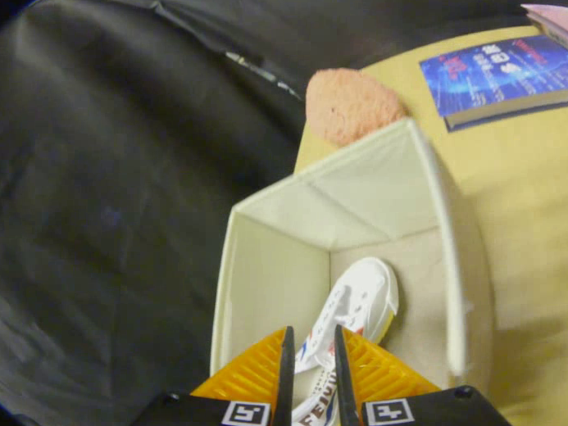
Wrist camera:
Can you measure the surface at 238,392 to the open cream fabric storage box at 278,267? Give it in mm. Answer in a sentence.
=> Measured point to point, the surface at 238,392 and the open cream fabric storage box at 278,267 are 190 millimeters apart.
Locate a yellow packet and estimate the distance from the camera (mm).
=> I can't tell, because I don't see any yellow packet.
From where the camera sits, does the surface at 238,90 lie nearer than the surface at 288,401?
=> No
